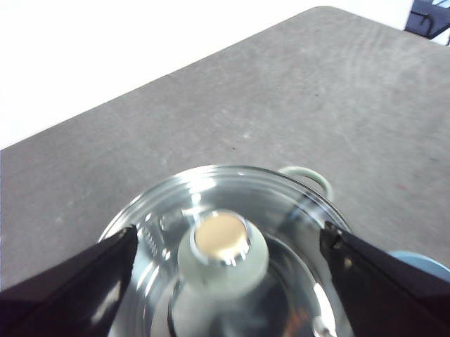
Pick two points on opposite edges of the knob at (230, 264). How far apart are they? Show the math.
Physical span ≈ 6.4 cm
Endpoints: (192, 228), (255, 287)
Span in pixels = √((255 - 192)² + (287 - 228)²) = 86 px
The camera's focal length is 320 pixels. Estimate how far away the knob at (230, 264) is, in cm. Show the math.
Depth = focal length · physical span / span in pixels = 320 · 6.4 / 86 = 23.8 cm
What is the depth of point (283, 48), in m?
0.770
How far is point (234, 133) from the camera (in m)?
0.585
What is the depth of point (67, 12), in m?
0.539
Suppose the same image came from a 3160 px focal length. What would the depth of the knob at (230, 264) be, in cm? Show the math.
Depth = focal length · physical span / span in pixels = 3160 · 6.4 / 86 = 235.2 cm
